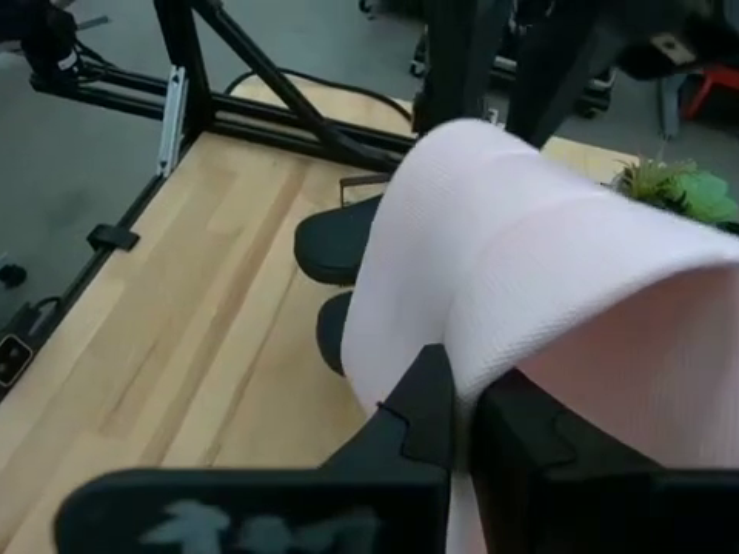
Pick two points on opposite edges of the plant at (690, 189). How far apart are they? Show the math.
Real size ≈ 13.5 cm
Endpoints: (625, 168), (736, 205)
Size in the image = √((736 − 625)² + (205 − 168)²) = 117 px
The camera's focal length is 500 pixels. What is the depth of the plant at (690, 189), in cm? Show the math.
Distance from the camera = focal length × real size / size in the image = 500 × 13.5 / 117 = 57.7 cm
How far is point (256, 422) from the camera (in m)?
0.531
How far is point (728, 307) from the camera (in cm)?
10.9
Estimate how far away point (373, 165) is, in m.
0.775
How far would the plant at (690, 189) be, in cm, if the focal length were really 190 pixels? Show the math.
Distance from the camera = focal length × real size / size in the image = 190 × 13.5 / 117 = 21.9 cm
